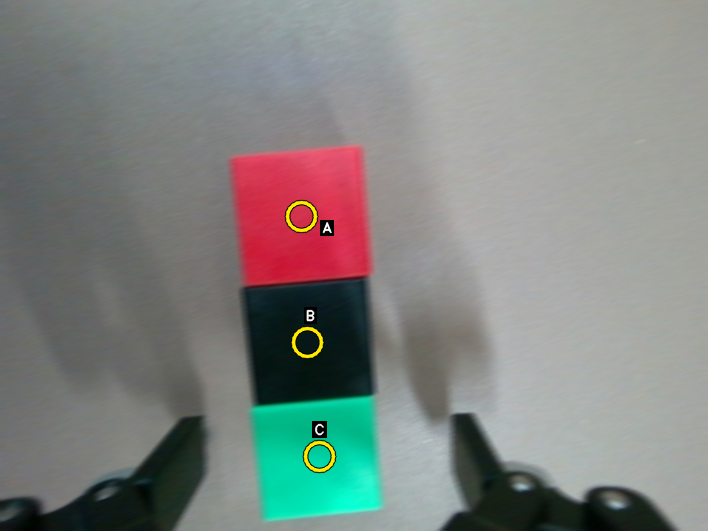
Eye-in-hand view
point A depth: 11.0 centimetres
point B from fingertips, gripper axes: 0.3 centimetres to the left; 4.5 centimetres up; 4.4 centimetres back
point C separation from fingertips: 4.4 centimetres
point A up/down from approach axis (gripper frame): 7.9 centimetres up
